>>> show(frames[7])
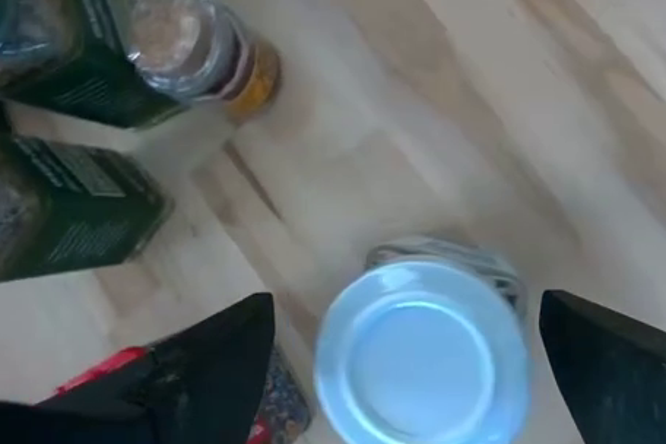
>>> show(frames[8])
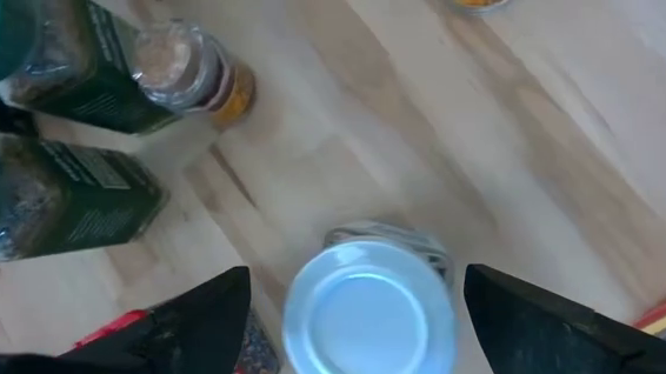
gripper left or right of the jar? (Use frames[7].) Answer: right
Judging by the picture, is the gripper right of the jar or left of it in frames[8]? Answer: right
